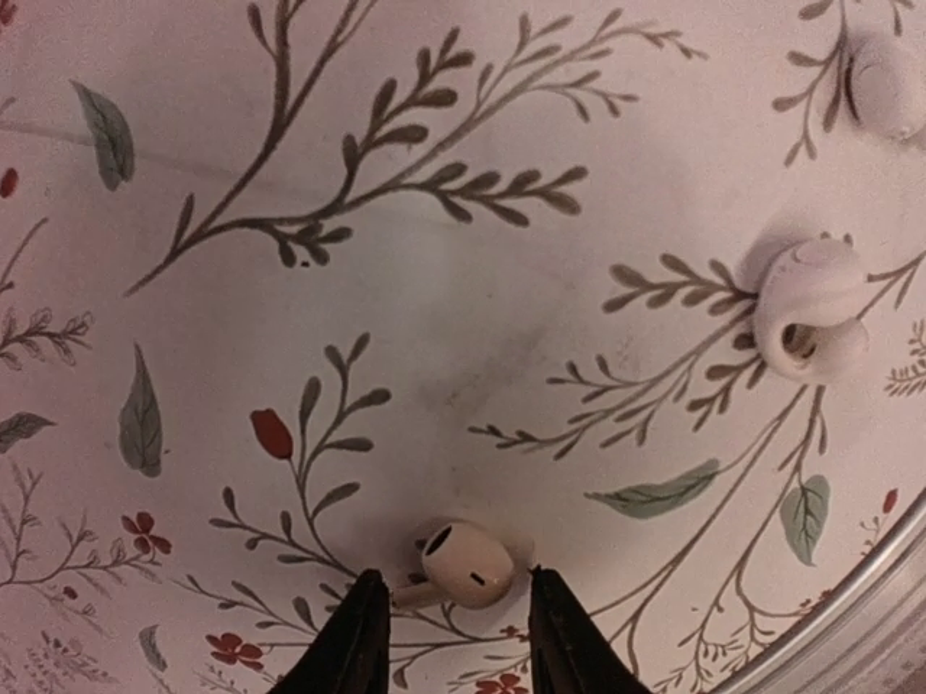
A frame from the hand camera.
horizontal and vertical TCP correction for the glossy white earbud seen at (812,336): Right 64mm, up 56mm
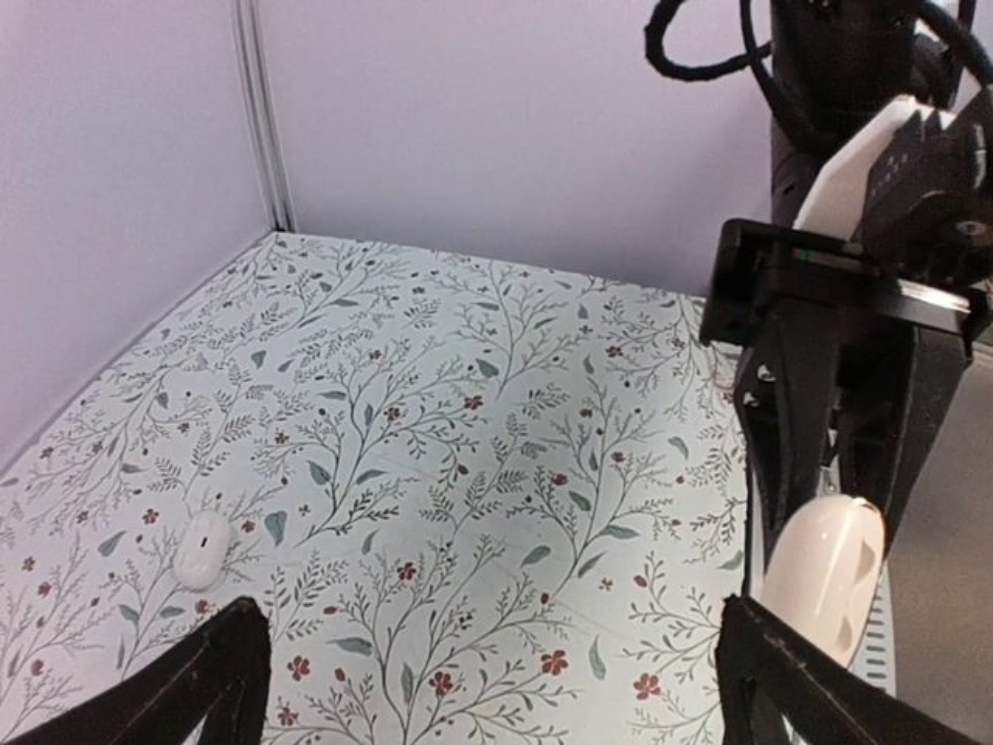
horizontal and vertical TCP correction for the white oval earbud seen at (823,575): Right 76mm, up 1mm
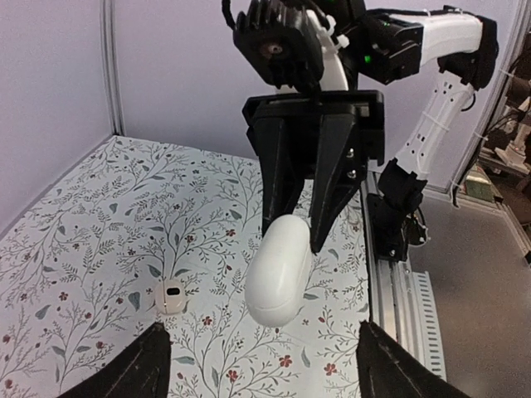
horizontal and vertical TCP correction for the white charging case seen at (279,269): Right 7mm, up 5mm
